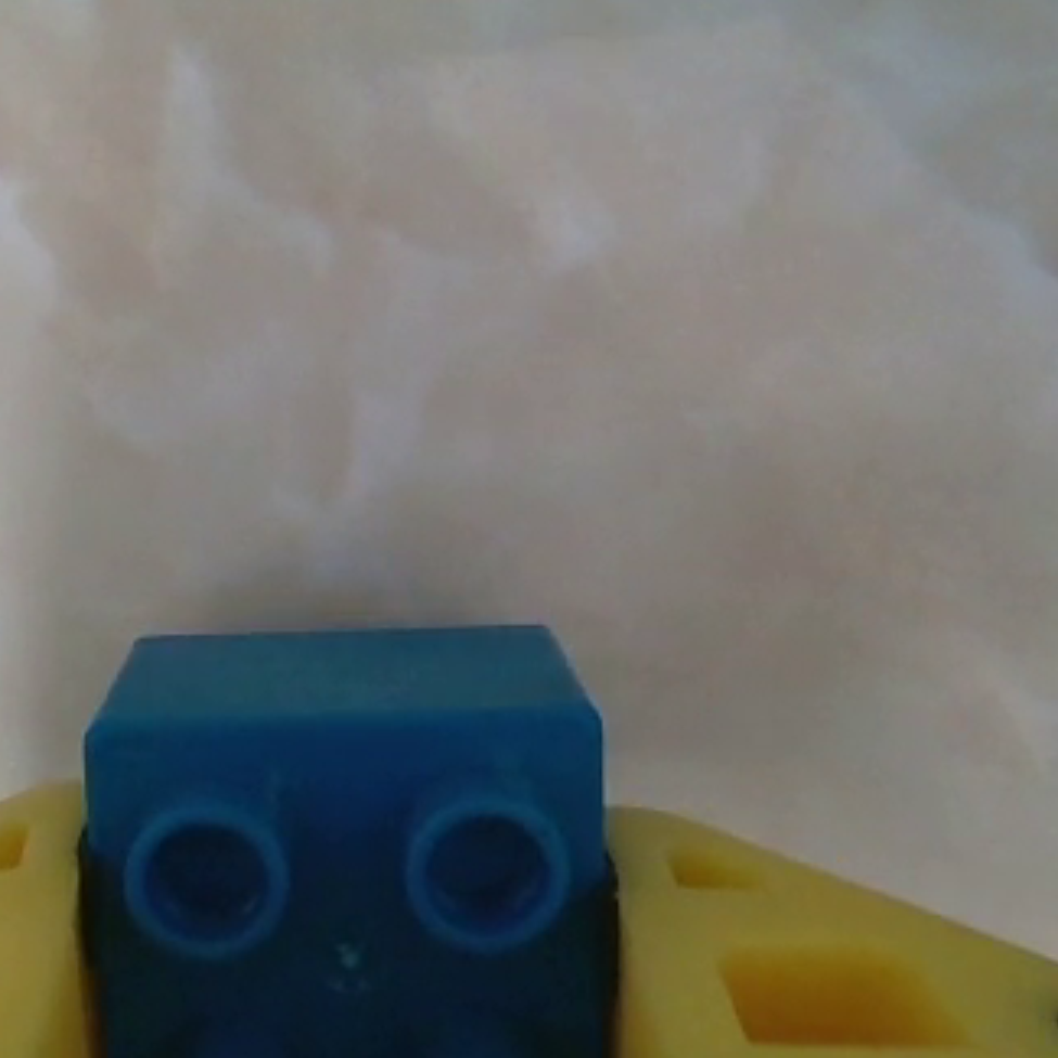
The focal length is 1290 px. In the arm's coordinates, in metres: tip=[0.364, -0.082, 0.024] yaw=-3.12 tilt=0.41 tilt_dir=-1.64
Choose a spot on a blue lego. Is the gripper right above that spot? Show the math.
Blue lego: at (343, 864)
Spot straight below the gripper: (357, 872)
Offset right in the picture ≈ -0.001 m
Offset up in the picture ≈ 0.007 m
Picture right, in the arm's axes = (cos(yaw), sin(yaw)) = (cos(-3.12), sin(-3.12)) = (-1.000, -0.022)
Picture up, in the arm's axes = (-sin(yaw), cos(yaw)) = (0.022, -1.000)
Move = offset right × picture right + offset up × picture up = -0.001 × (-1.000, -0.022) + 0.007 × (0.022, -1.000) = (0.001, -0.007) m
New position = tip + move = (0.364, -0.082) + (0.001, -0.007) = (0.365, -0.089) m
Distance to move = √(0.001² + (-0.007)²) = 0.007 m
Lined up (within 0.02 m)? 0.007 < 0.02, so yes
